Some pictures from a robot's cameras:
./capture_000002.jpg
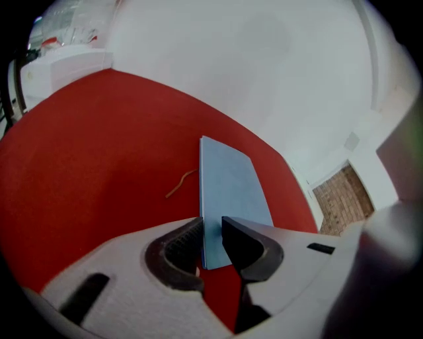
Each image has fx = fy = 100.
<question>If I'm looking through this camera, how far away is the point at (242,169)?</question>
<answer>0.207 metres</answer>
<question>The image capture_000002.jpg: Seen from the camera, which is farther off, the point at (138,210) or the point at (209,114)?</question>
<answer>The point at (209,114)</answer>
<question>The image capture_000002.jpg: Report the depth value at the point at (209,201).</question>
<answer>0.131 metres</answer>
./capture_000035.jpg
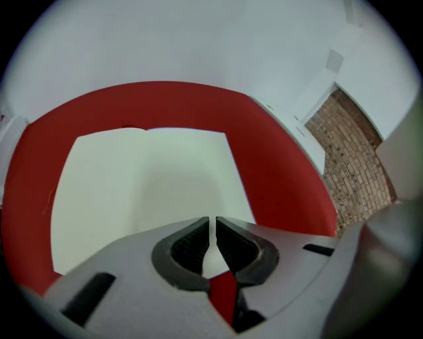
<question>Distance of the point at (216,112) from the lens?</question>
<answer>0.268 metres</answer>
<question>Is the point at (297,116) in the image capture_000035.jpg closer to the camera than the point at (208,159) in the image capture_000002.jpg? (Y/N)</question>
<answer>N</answer>
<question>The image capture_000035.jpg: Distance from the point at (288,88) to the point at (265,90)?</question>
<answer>0.316 metres</answer>
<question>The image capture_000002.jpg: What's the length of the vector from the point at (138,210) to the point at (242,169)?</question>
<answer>0.191 metres</answer>
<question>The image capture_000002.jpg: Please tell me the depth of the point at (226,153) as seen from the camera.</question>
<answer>0.208 metres</answer>
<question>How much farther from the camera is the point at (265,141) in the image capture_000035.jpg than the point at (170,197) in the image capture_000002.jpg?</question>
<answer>0.167 metres</answer>
